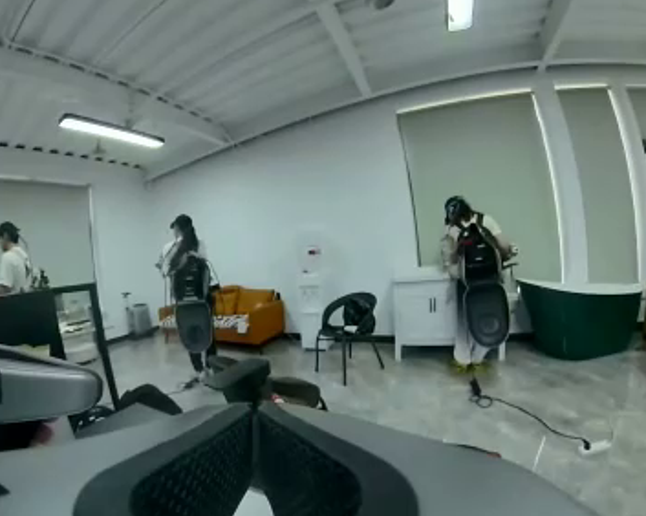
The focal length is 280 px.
### Tell me how far into the scene point [465, 183] sits, measured from the camera. [metres] Answer in JSON.
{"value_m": 2.82}

### Can you estimate how far point [81, 39] is from point [107, 268]? [metres] Answer in JSON.
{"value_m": 3.18}

### From where the camera sits, does point [81, 39] lie nearer than point [493, 138]? Answer in JSON.
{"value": true}

### Report the point-to-point distance between point [465, 183] and point [350, 125]. [metres] Answer in JSON.
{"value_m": 1.41}

### Say the depth of point [107, 268]. [metres] Answer in JSON.
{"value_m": 3.35}

### whats closer to the camera point [286, 48] or point [350, 125]
Answer in JSON.
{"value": "point [286, 48]"}

### distance camera point [473, 160]
[metres] Answer in JSON.
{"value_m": 2.77}

